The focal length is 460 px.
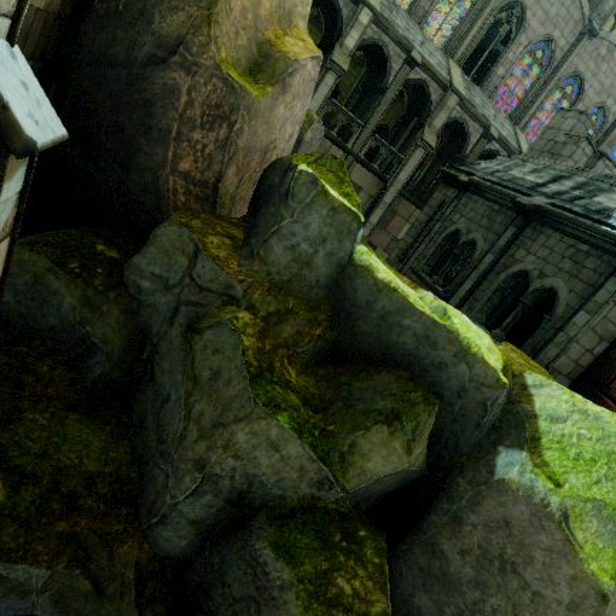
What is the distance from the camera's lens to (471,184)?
50.5 feet

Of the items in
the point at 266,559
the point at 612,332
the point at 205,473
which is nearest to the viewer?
the point at 266,559

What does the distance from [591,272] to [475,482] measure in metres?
7.72

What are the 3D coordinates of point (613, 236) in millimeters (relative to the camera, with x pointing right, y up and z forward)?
(6599, 1486, 9715)

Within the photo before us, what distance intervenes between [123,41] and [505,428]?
6.40 metres

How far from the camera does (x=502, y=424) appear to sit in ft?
17.0

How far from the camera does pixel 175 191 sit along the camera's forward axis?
594cm

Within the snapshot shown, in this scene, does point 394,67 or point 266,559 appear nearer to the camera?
point 266,559

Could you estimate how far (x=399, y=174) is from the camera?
25651 millimetres

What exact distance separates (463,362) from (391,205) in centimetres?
2343

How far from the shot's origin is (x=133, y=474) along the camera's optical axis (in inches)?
165

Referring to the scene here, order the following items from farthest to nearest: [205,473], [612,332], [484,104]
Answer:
[484,104] > [612,332] > [205,473]

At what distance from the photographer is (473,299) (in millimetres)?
12925

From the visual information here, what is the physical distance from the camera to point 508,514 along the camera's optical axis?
4085mm

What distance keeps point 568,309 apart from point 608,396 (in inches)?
517

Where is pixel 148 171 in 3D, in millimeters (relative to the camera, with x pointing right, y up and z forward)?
(-1925, 1619, 5885)

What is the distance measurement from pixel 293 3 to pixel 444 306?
5.22 meters

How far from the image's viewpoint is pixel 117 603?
3.58 m

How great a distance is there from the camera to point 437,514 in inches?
173

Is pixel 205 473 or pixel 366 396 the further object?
pixel 366 396

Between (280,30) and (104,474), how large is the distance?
248 inches

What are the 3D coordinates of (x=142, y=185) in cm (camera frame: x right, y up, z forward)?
(-203, 147, 596)

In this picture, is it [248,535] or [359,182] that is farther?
[359,182]
